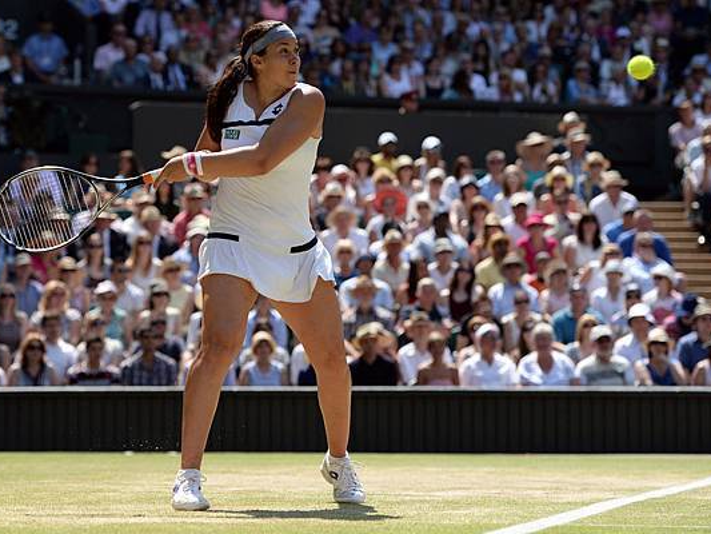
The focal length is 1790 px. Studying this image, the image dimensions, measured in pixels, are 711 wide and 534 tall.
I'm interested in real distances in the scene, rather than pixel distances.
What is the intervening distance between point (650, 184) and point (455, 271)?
7336 millimetres

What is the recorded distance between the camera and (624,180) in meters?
20.8

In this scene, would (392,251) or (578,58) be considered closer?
(392,251)

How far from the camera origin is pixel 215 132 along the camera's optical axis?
7.38m

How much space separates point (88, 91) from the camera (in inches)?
854

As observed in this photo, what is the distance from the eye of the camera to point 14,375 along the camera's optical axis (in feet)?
48.3

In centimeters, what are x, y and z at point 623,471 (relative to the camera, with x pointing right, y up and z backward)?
(153, -117, -1021)

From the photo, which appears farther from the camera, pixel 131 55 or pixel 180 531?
pixel 131 55

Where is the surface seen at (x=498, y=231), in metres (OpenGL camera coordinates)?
(1.35, 0.33, -16.90)

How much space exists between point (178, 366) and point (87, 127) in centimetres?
740

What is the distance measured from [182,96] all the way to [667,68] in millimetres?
7169

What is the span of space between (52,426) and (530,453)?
3.68 m

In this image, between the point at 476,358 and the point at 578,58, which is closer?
the point at 476,358

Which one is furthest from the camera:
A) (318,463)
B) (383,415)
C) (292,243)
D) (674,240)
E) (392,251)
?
(674,240)

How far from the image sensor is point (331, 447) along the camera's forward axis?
764cm

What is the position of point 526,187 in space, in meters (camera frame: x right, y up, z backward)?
(1.87, 0.87, -19.51)

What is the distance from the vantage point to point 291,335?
16.1 metres

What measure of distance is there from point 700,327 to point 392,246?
302cm

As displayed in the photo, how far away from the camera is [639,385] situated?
47.7 ft

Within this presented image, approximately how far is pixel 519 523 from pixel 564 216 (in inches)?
464

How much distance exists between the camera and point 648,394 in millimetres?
13688

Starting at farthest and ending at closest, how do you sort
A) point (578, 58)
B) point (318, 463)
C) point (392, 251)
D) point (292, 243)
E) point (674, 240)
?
1. point (578, 58)
2. point (674, 240)
3. point (392, 251)
4. point (318, 463)
5. point (292, 243)

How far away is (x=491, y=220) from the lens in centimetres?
1718
